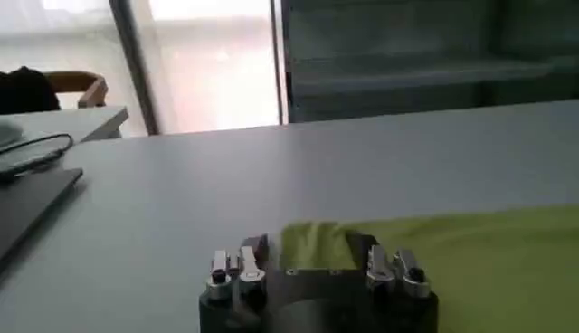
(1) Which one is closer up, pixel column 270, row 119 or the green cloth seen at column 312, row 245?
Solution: The green cloth seen at column 312, row 245, by the look of it.
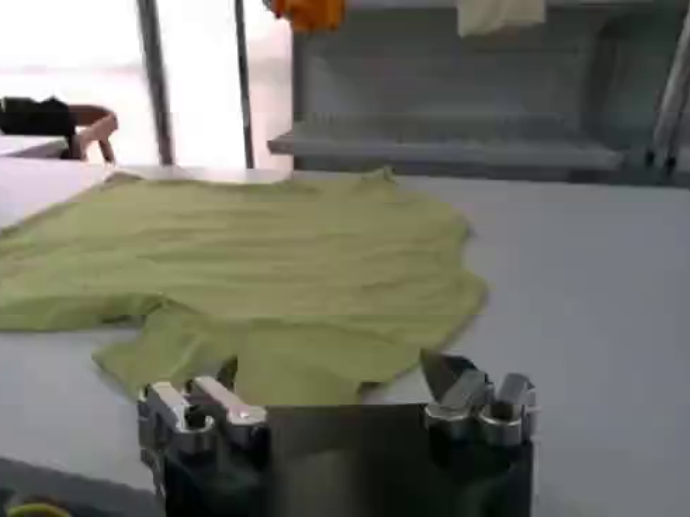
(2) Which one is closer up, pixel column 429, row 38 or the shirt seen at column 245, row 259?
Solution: The shirt seen at column 245, row 259, by the look of it.
